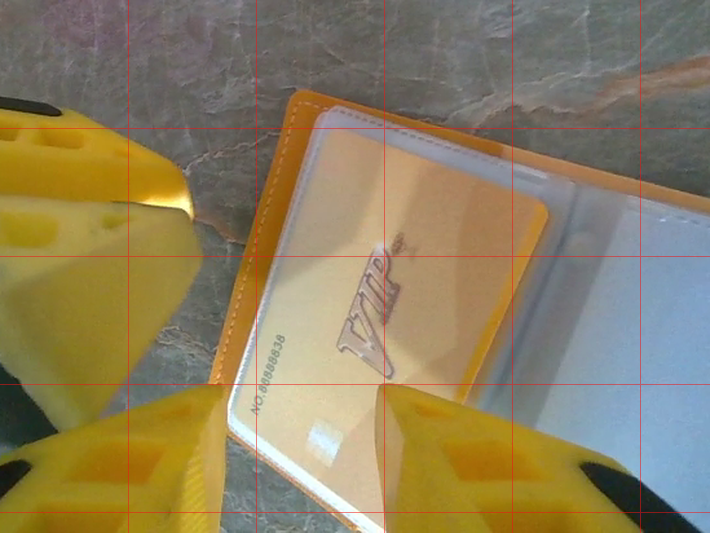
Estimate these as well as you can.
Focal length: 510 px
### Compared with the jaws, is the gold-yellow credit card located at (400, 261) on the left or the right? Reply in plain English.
Relative to the end effector, the gold-yellow credit card located at (400, 261) falls on the right.

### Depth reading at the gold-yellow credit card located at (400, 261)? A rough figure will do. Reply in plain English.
The gold-yellow credit card located at (400, 261) appears at a camera distance of 5 inches.

